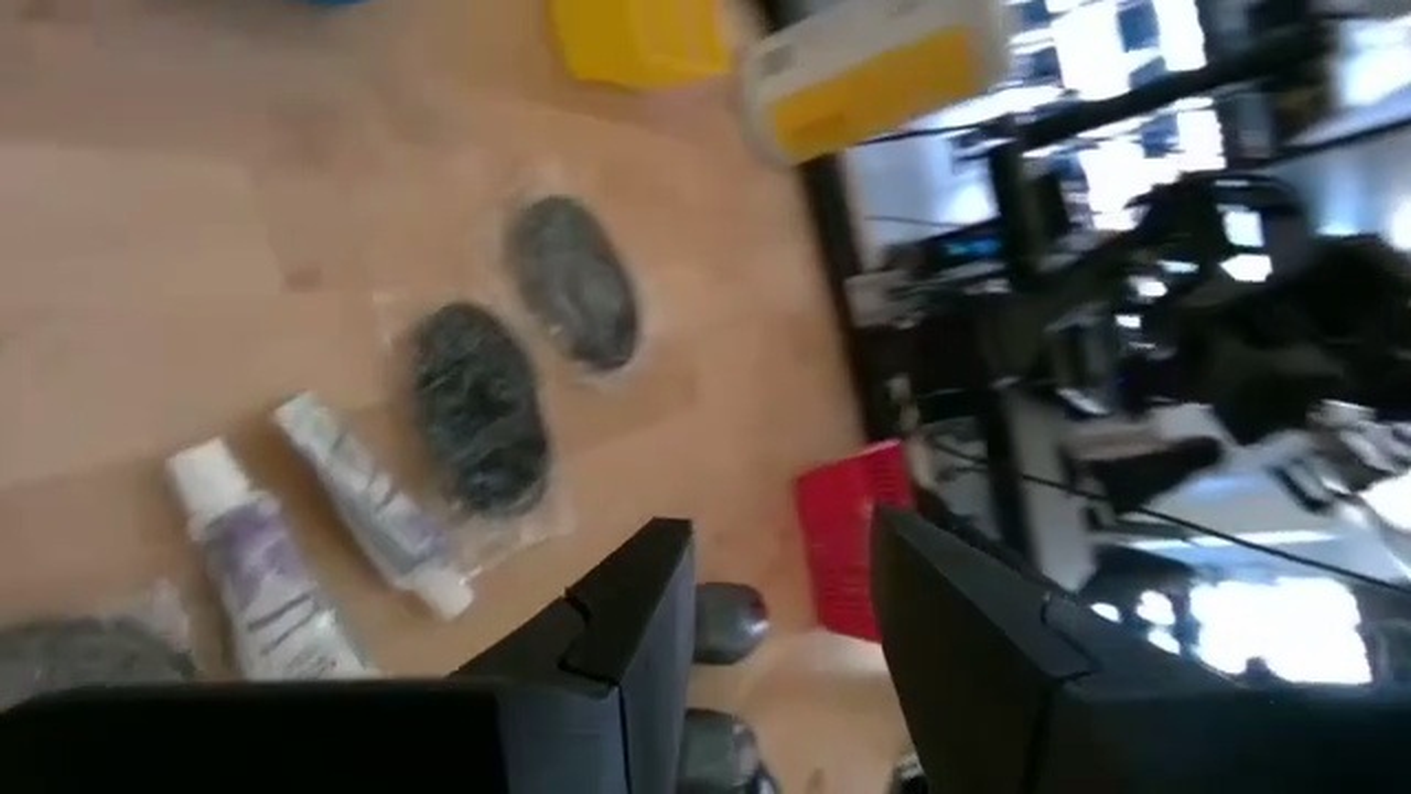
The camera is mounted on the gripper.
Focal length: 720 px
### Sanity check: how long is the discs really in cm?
9.5

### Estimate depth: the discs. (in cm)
31.4

